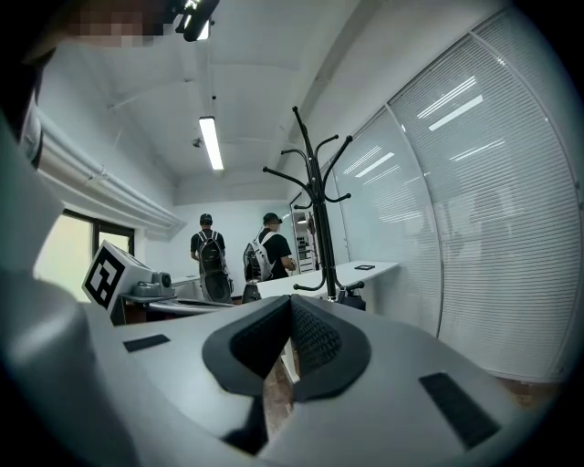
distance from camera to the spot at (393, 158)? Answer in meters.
approximately 1.02 m
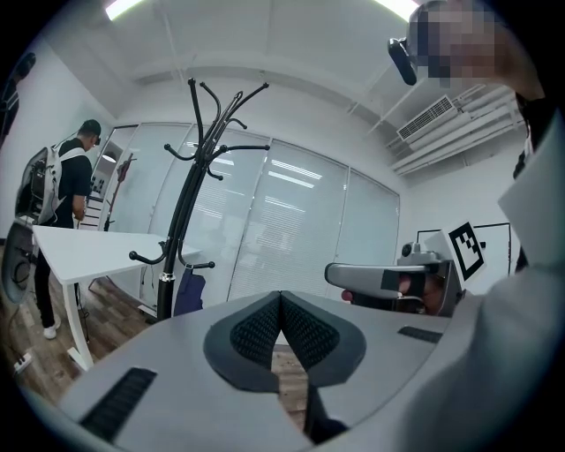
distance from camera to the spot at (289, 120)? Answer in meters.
approximately 1.51 m
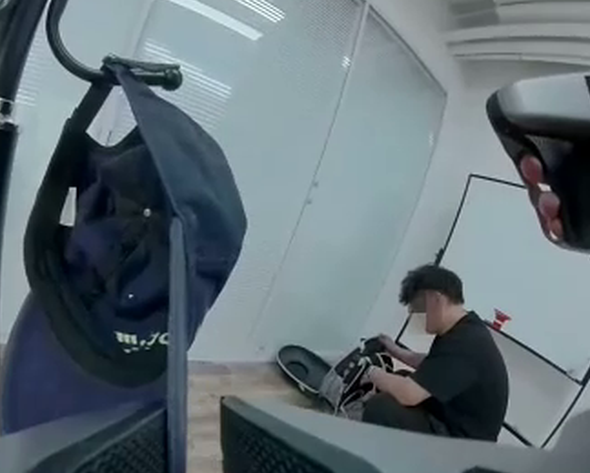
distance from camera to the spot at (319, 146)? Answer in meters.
approximately 1.54 m
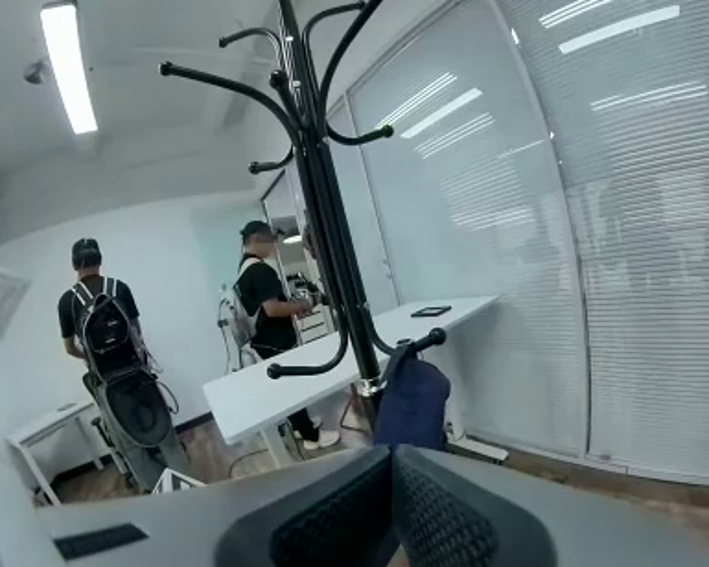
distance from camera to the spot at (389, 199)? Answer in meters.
approximately 1.67 m
